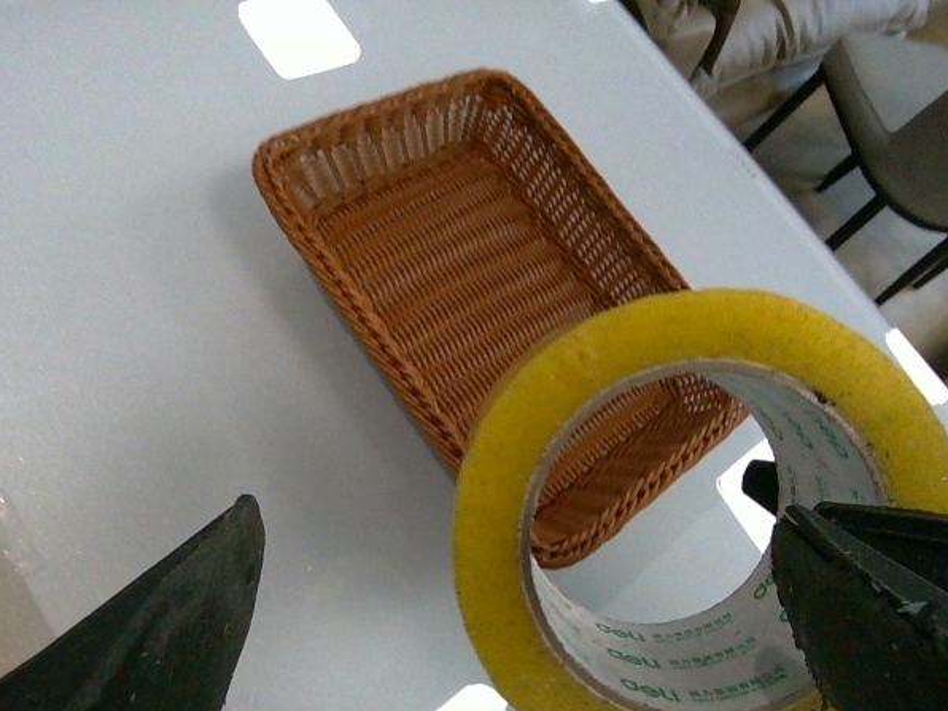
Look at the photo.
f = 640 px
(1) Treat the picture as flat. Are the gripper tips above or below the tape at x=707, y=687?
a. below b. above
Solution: b
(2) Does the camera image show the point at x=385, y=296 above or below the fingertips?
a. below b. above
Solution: b
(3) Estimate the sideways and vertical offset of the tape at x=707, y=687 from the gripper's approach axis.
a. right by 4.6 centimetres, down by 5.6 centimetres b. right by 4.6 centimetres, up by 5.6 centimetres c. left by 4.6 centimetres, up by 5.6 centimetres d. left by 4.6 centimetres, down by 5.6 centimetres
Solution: a
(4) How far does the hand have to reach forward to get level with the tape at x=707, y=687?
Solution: 0.9 centimetres
